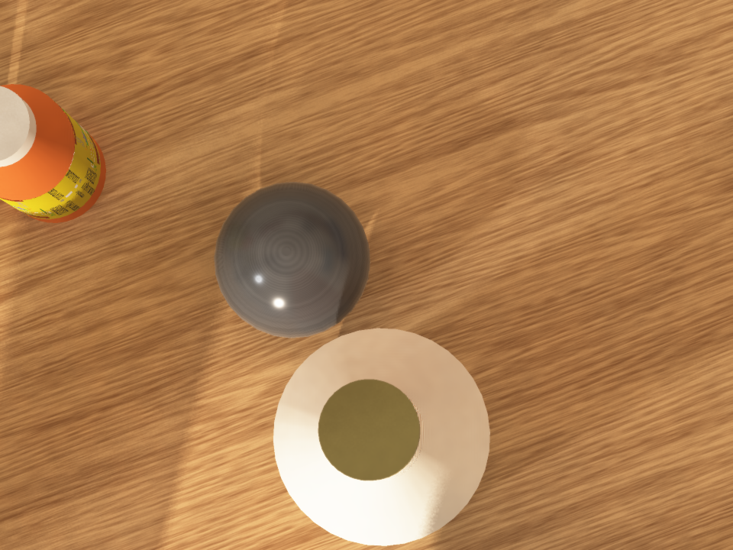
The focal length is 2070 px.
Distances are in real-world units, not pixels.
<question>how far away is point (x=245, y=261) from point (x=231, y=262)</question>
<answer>8 millimeters.</answer>
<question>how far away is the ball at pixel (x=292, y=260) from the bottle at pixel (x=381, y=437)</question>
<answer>251 millimeters.</answer>
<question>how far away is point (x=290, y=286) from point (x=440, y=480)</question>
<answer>181 millimeters.</answer>
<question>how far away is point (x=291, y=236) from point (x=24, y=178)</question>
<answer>112 millimeters.</answer>
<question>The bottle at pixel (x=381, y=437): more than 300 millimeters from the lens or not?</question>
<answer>Yes.</answer>
